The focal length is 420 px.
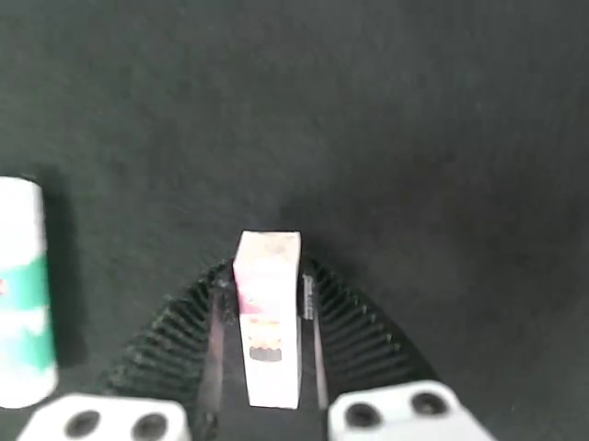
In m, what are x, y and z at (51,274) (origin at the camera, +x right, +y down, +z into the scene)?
(-0.087, 0.021, 0.153)

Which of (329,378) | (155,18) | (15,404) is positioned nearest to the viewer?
(329,378)

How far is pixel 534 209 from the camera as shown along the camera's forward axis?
5.30 inches

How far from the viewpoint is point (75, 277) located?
153 mm

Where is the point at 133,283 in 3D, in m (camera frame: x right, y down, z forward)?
(-0.057, 0.025, 0.153)

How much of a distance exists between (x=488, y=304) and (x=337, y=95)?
3.69 inches

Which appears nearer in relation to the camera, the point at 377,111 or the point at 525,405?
the point at 377,111

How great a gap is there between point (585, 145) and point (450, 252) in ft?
0.17

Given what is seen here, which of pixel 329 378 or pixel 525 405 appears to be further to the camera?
pixel 525 405

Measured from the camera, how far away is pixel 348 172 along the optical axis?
0.433ft

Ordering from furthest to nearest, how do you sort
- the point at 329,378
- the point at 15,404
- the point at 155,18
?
the point at 15,404 > the point at 155,18 > the point at 329,378

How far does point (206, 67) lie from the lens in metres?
0.12

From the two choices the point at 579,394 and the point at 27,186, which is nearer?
the point at 27,186

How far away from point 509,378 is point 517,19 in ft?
0.43

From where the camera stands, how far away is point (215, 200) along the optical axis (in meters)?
0.14

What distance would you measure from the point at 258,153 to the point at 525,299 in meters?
0.11

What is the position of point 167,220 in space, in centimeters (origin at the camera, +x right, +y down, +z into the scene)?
(-4.1, 0.2, 14.2)

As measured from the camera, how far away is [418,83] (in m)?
0.12

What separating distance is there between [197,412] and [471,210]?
10.3cm

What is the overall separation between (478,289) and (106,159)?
0.438 feet

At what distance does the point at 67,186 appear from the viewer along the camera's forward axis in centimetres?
13.8

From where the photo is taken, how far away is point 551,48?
114 mm

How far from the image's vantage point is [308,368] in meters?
0.16
